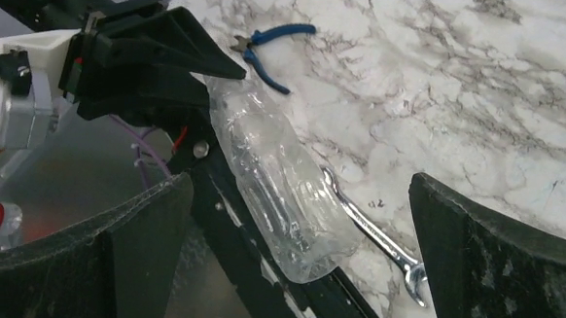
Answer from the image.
Prompt: Which side of the frame, right or left, is free of the marble at pixel (461, 63)?
Options: left | right
Response: left

Prompt: If a lamp at the camera lit two equally pale objects, which would get more light, the bottle at pixel (305, 227) or the marble at pixel (461, 63)?
Options: the bottle | the marble
Response: the bottle

Prompt: If someone denied that the marble at pixel (461, 63) is farther from the camera than the bottle at pixel (305, 227), would they be right or wrong?
Options: wrong | right
Response: wrong

Prompt: To check whether a tray fits between them, you run a ruler from the bottle at pixel (305, 227) toward the marble at pixel (461, 63). Which way in the picture does it point, left or right?
Options: left | right
Response: right

